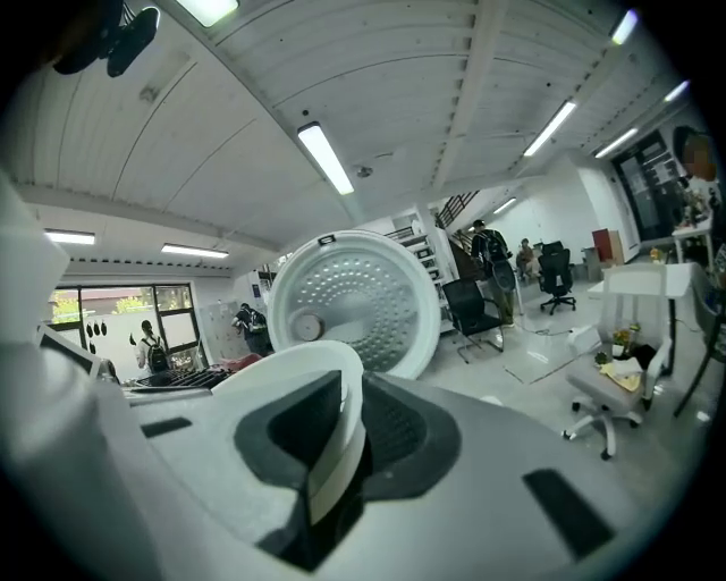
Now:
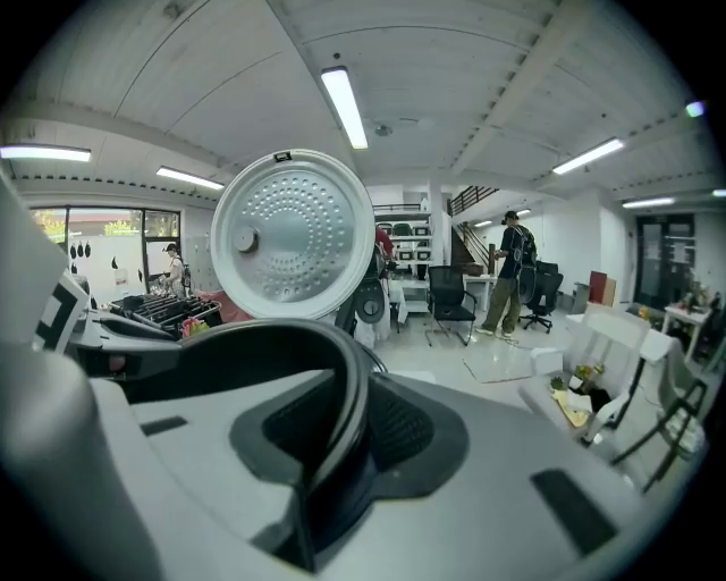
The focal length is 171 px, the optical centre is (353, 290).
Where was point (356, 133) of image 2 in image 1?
[341, 180]
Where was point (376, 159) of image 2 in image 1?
[363, 199]
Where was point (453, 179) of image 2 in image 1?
[436, 195]
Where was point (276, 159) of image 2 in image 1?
[320, 243]
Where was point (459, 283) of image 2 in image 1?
[475, 291]
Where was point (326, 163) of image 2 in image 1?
[375, 241]
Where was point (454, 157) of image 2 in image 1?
[432, 175]
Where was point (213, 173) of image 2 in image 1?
[215, 243]
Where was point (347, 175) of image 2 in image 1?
[399, 249]
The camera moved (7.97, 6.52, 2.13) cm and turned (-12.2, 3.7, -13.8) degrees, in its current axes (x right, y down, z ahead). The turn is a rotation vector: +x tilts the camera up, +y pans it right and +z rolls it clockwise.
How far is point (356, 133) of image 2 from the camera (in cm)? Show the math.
Match in image 1: (341, 180)
Lens distortion: too large to triangulate
Depth ≈ 152.6 cm
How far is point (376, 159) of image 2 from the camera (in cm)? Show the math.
Match in image 1: (363, 199)
Lens distortion: too large to triangulate
Depth ≈ 258.7 cm
